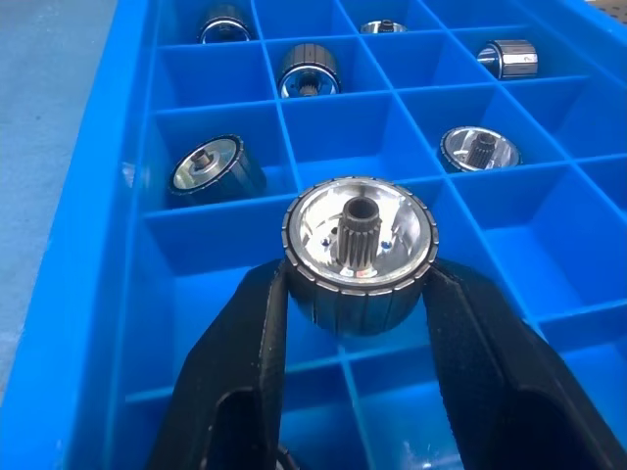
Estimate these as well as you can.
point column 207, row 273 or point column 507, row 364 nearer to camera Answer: Point column 507, row 364
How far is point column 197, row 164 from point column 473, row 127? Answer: 11.9 cm
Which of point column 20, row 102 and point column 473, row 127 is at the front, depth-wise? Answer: Point column 473, row 127
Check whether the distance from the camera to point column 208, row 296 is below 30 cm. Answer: Yes
